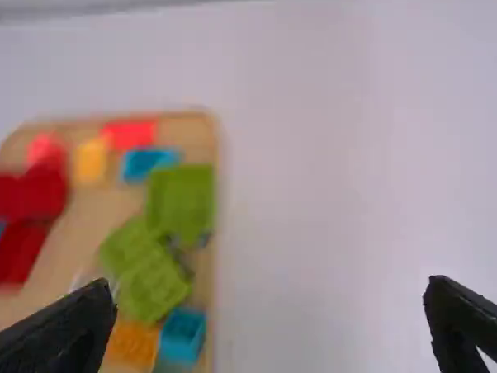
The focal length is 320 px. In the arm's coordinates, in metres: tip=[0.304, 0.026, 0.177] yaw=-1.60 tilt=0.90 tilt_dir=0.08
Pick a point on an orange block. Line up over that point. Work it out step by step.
Orange block: pixel (131, 343)
Spot straight below the gripper: (302, 317)
Error right in the picture: about -0.145 m
Error up in the picture: about -0.021 m
Picture right, in the arm's axes = (cos(yaw), sin(yaw)) = (cos(-1.60), sin(-1.60)) = (-0.029, -1.000)
Picture up, in the arm's axes = (-sin(yaw), cos(yaw)) = (1.000, -0.029)
Move = error right * picture right + error up * picture up = -0.145 * (-0.029, -1.000) + (-0.021) * (1.000, -0.029) = (-0.017, 0.146) m
Goal = tip + move = (0.304, 0.026) + (-0.017, 0.146) = (0.287, 0.172) m
Length of the move = sqrt((-0.017)^2 + 0.146^2) = 0.147 m
Lined up before moving (within 0.02 m)? 0.147 >= 0.02, so no
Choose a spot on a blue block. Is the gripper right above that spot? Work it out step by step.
Blue block: pixel (183, 337)
Spot straight below the gripper: (302, 317)
Error right in the picture: about -0.100 m
Error up in the picture: about -0.016 m
Picture right, in the arm's axes = (cos(yaw), sin(yaw)) = (cos(-1.60), sin(-1.60)) = (-0.029, -1.000)
Picture up, in the arm's axes = (-sin(yaw), cos(yaw)) = (1.000, -0.029)
Move = error right * picture right + error up * picture up = -0.100 * (-0.029, -1.000) + (-0.016) * (1.000, -0.029) = (-0.013, 0.100) m
Goal = tip + move = (0.304, 0.026) + (-0.013, 0.100) = (0.291, 0.126) m
Length of the move = sqrt((-0.013)^2 + 0.100^2) = 0.101 m
Lined up (within 0.02 m)? 0.101 >= 0.02, so no
